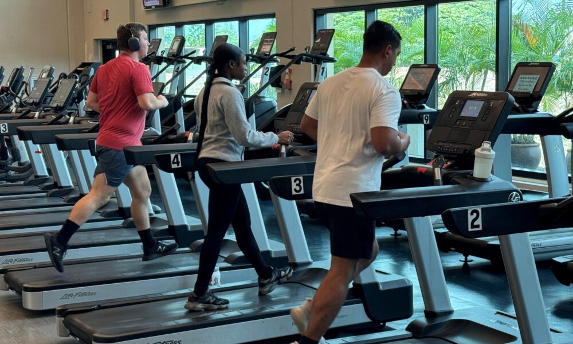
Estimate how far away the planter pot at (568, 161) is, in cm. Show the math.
Opposite edges: (569, 149), (569, 174)
Actual size ≈ 24.3 cm
Size in the image = 174 − 149 = 25 px
Focal length ≈ 760 px
Depth = focal length × actual size ÷ size in the image = 760 × 24.3 ÷ 25 = 738.7 cm
